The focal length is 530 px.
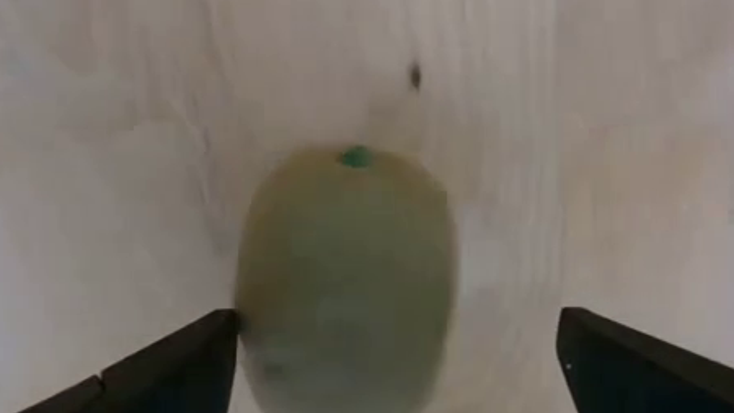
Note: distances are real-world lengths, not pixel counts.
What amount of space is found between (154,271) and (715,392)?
0.415 ft

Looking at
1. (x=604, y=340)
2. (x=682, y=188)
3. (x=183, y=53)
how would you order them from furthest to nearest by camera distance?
(x=682, y=188), (x=183, y=53), (x=604, y=340)

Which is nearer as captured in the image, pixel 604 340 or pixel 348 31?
pixel 604 340

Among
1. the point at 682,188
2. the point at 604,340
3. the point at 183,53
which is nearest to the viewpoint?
the point at 604,340

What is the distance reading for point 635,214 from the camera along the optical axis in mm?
153

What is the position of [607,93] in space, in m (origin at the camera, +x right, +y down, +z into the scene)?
(0.061, -0.028, 0.138)

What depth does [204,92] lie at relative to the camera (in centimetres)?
12.5

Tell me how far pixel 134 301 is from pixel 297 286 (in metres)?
0.055

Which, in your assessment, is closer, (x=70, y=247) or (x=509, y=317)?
(x=70, y=247)

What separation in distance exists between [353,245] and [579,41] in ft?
0.243

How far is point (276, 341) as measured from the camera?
12.2cm

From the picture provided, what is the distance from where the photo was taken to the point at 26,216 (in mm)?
130

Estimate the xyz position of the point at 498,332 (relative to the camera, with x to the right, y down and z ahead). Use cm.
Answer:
(4.1, 3.9, 16.3)

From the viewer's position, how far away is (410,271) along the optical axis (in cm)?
12.9

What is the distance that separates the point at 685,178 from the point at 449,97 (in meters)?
0.074

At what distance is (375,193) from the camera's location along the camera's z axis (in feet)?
0.411

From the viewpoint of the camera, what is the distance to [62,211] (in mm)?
131

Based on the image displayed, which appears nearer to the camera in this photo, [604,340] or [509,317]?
[604,340]

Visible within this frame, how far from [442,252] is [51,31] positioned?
0.343ft

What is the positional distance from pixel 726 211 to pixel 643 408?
0.339 feet

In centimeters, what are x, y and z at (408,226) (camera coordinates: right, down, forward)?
(1.0, 0.5, 12.9)

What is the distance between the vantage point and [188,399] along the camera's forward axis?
0.257ft

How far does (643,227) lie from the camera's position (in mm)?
155
